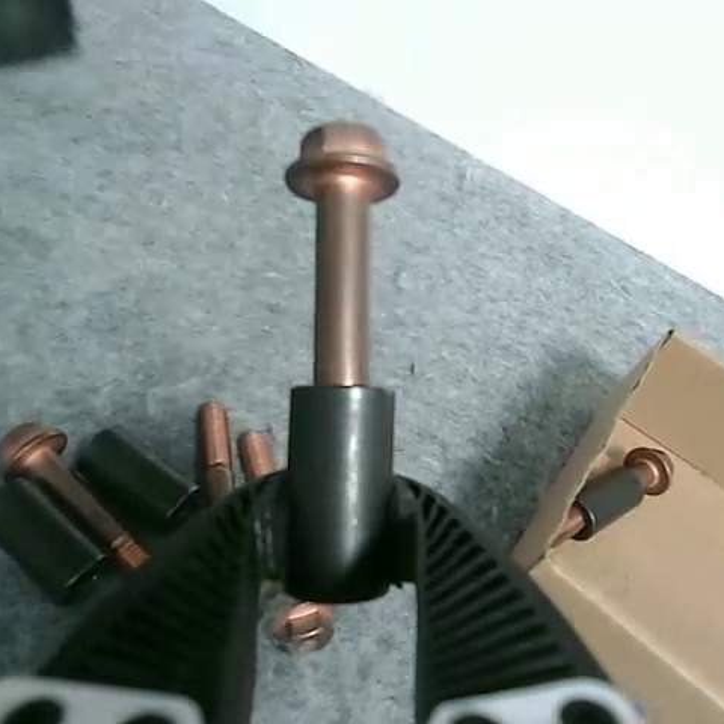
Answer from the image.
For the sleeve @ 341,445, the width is 17 millimetres.
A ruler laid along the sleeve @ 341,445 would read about 35 millimetres.
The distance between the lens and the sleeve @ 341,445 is 113 millimetres.
